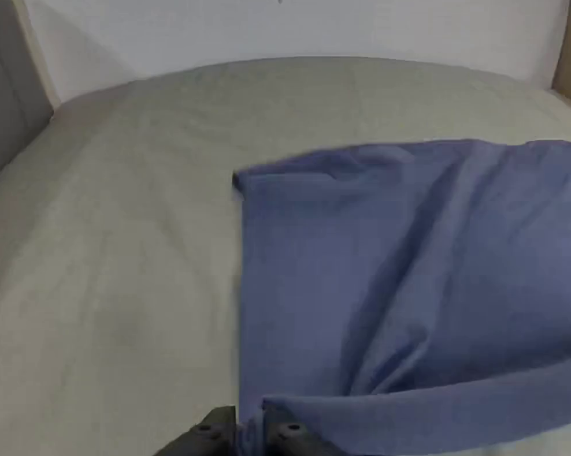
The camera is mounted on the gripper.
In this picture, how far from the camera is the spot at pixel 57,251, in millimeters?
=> 282 mm.
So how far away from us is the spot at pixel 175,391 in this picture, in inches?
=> 7.3 in.
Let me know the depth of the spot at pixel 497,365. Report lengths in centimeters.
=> 18.7 cm.
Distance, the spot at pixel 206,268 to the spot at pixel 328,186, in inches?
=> 5.5 in.
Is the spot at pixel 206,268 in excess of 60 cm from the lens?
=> No.
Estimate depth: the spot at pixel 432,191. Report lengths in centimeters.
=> 30.1 cm.
